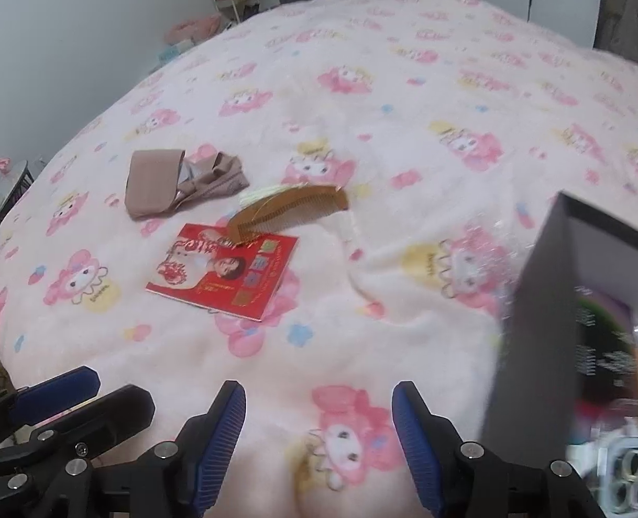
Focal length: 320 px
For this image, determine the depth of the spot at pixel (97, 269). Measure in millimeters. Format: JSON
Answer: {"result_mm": 295}
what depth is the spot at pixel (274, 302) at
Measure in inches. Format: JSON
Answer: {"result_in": 10.2}
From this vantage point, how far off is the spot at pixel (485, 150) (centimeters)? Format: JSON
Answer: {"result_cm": 34.3}
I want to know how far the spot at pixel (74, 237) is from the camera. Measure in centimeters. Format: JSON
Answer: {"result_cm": 32.9}
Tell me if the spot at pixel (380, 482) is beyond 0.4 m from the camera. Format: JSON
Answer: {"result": false}
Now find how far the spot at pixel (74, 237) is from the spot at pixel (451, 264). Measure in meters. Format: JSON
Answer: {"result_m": 0.432}
